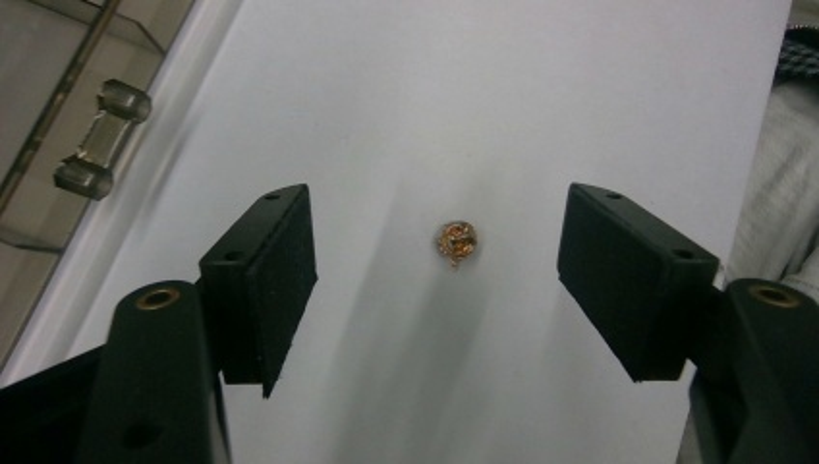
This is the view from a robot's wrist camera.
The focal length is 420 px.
Can the hand, opened 3 cm, get around the small crumpled copper-coloured scrap?
A. Yes
B. No
A. Yes
